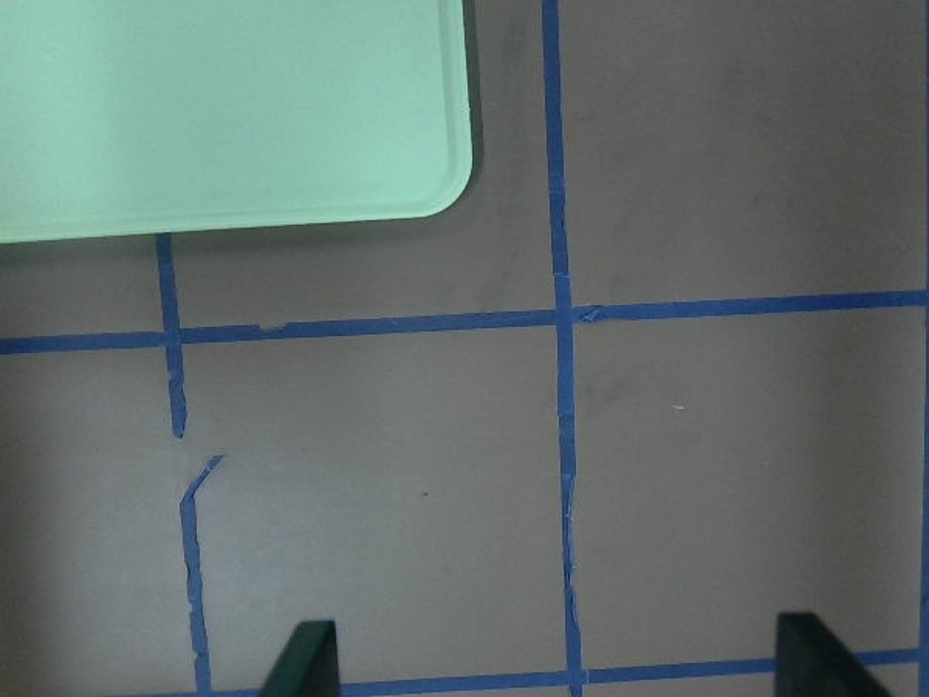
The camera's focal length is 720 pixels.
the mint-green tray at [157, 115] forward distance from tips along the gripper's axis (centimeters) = 28.7
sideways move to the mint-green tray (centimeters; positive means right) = -21.9
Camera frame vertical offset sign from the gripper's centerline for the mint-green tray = up
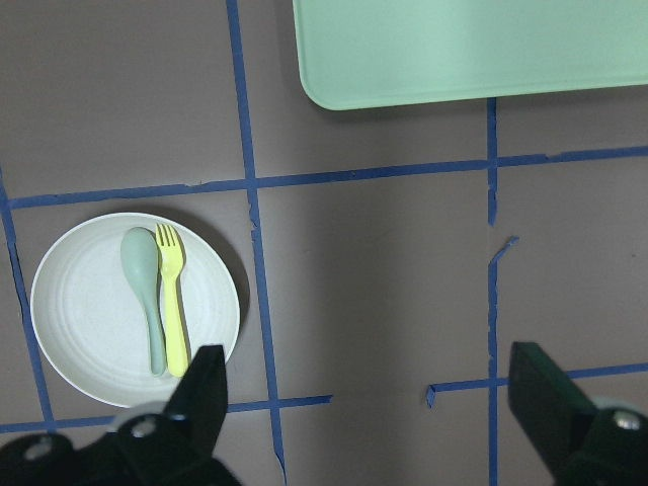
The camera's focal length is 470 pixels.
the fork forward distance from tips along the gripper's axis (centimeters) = 30.0
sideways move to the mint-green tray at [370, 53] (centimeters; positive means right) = +1.7
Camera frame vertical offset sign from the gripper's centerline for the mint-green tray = up
